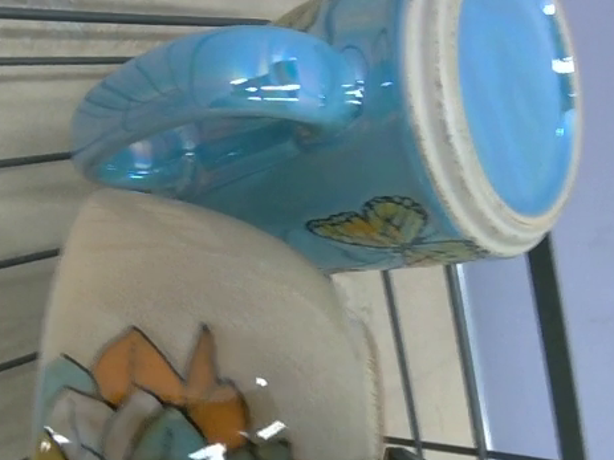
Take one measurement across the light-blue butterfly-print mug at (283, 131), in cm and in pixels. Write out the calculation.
True size: about 14.2 cm
Endpoints: (73, 131), (580, 131)
Size in pixels = 580 - 73 = 507 px
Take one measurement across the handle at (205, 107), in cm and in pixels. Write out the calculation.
True size: about 7.2 cm
Endpoints: (74, 150), (348, 62)
Size in pixels = sqrt((348 - 74)^2 + (150 - 62)^2) = 288 px
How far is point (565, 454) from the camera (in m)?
0.223
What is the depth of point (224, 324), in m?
0.099
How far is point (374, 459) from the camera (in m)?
0.106
